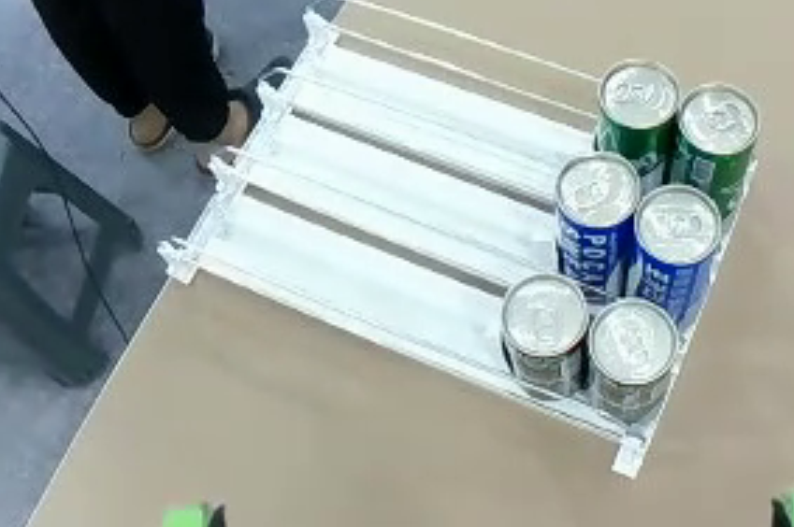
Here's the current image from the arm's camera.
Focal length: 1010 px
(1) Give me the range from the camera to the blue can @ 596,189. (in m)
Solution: Estimated at 0.601 meters.
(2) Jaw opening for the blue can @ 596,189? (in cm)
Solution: About 4.3 centimeters, judging by the image.
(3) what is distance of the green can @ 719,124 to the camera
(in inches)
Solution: I'd estimate 24.2 inches.
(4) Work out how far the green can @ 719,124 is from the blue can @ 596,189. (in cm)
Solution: Roughly 8.8 centimeters.
